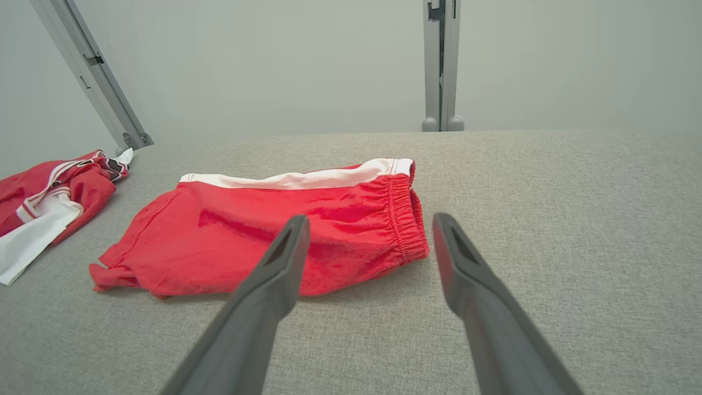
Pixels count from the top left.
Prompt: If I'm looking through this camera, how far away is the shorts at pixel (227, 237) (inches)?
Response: It's 11.6 in away.

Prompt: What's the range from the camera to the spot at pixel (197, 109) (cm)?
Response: 100.1 cm from the camera.

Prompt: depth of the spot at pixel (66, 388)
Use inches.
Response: Depth: 9.6 in.

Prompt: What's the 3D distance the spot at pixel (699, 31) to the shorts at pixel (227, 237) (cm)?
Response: Straight line: 92.4 cm.

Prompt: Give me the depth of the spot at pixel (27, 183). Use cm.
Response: I'd say 41.5 cm.

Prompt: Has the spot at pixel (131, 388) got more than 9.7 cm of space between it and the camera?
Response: Yes

